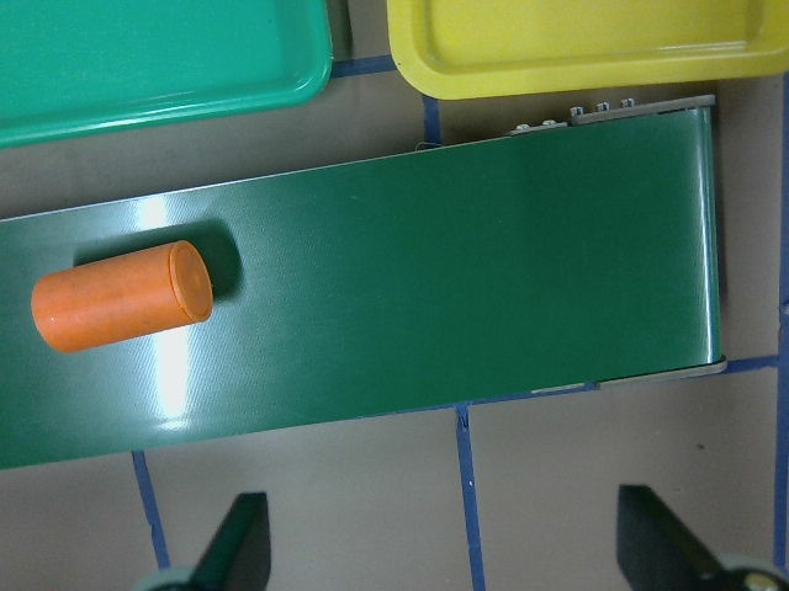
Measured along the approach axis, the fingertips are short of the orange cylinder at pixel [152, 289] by 5.8 in.
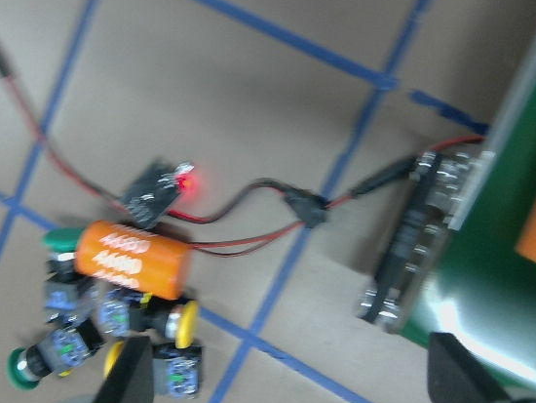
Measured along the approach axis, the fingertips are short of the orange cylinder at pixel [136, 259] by 7.3 in.
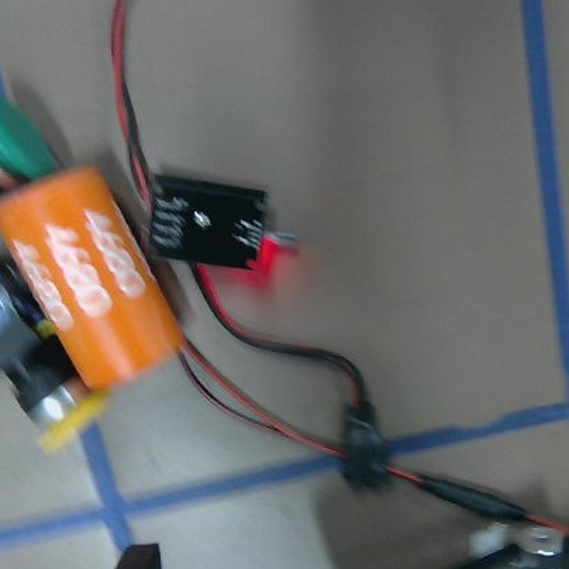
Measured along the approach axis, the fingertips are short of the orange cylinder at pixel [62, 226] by 4.0 in.
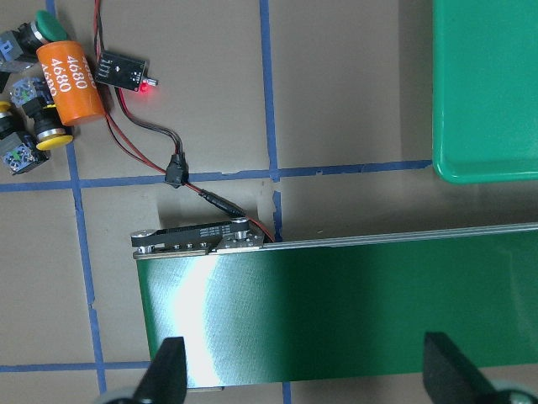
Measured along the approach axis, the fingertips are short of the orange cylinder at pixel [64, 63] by 10.8 in.
